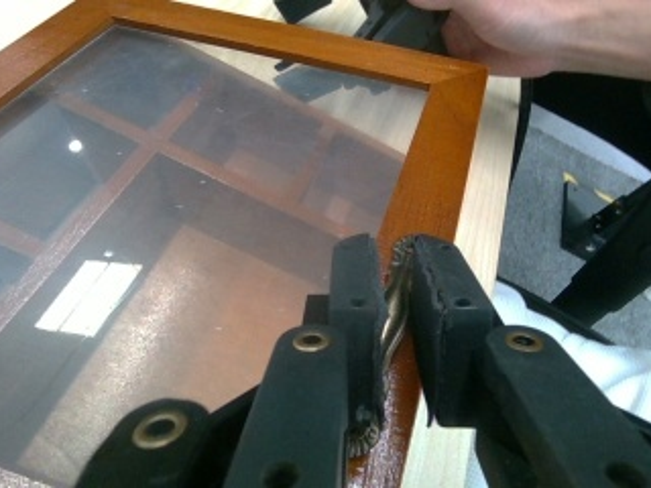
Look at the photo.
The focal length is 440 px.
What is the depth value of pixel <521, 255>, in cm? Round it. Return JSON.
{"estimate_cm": 130}
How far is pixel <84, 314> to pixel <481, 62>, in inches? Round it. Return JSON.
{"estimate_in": 13}
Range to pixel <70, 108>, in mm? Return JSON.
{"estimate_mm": 197}
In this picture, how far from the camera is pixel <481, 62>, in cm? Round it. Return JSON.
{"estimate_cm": 33}
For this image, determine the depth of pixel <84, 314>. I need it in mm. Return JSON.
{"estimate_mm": 136}
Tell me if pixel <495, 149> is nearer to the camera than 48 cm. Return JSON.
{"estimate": true}
